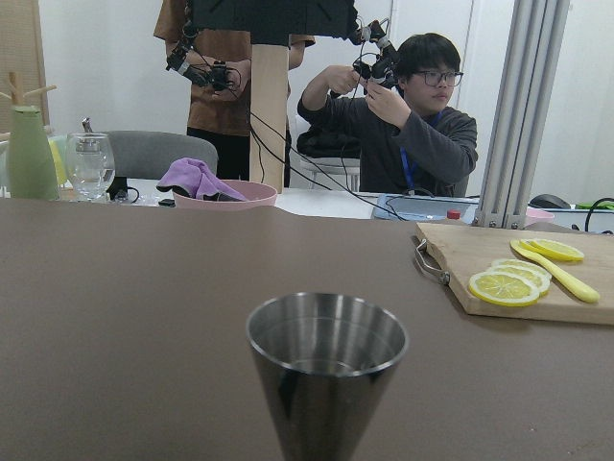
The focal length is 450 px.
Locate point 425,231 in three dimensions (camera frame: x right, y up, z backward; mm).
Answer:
(153, 1, -580)

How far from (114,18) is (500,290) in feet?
8.259

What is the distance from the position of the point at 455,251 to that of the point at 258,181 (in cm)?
83.1

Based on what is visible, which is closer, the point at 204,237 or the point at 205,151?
the point at 204,237

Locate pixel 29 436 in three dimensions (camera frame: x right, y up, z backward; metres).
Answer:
(-0.147, -0.108, -0.234)

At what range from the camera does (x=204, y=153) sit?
4.513ft

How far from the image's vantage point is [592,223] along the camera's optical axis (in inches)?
40.88

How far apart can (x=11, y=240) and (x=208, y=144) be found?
2.989 ft

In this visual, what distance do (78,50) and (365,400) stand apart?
2729mm

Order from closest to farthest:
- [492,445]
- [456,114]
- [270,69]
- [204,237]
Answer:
[492,445]
[204,237]
[270,69]
[456,114]

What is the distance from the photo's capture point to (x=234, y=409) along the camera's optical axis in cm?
26.5

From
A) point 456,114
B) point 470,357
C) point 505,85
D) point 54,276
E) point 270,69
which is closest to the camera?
point 470,357

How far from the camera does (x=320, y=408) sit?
117 mm

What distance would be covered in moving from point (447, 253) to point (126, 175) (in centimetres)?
118.7

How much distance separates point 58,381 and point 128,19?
2.477 metres

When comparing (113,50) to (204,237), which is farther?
(113,50)

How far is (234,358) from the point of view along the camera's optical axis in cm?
31.4

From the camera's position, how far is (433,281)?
0.467m

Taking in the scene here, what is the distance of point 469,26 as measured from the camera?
234.5 cm

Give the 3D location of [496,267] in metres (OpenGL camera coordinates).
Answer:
(0.188, -0.034, -0.445)

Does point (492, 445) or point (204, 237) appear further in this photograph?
point (204, 237)

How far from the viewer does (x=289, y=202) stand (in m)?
1.202

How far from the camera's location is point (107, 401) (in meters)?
0.265
